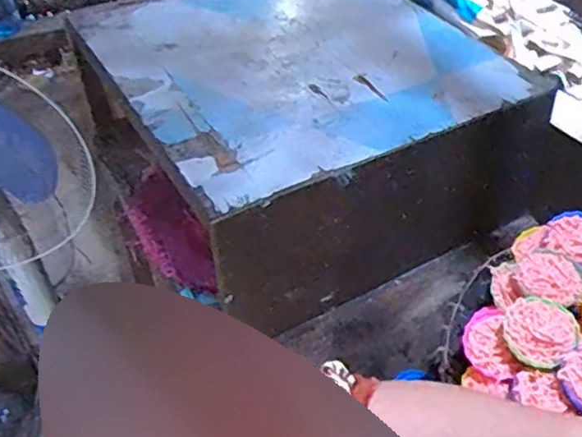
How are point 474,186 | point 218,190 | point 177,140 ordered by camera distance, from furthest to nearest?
point 474,186 > point 177,140 > point 218,190

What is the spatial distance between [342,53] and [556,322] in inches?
23.53

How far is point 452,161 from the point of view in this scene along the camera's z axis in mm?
853

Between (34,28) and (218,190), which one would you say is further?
(34,28)

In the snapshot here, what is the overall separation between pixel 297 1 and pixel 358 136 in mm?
425

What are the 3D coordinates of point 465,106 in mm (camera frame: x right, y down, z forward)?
(236, -152, 848)

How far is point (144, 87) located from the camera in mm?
897

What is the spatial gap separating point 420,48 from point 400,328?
426 millimetres

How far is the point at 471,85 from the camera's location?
2.955ft

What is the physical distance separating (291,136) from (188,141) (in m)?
0.126

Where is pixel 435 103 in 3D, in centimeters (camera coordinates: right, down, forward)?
(19.9, -15.9, 86.7)

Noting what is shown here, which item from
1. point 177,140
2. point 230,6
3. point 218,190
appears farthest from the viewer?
point 230,6

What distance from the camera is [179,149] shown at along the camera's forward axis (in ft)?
2.571

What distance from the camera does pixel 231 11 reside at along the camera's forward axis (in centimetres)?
110.7

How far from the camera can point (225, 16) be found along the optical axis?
1091 mm

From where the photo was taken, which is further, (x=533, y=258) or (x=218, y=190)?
(x=218, y=190)

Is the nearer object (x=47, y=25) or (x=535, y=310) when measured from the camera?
(x=535, y=310)

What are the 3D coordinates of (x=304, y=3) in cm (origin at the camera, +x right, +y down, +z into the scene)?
(2.4, -37.4, 110.7)

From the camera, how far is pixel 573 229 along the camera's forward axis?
1.938ft

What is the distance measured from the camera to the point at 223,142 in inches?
31.29

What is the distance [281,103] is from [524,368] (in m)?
0.485

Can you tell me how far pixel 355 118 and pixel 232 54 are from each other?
9.07 inches

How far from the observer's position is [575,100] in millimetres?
1096
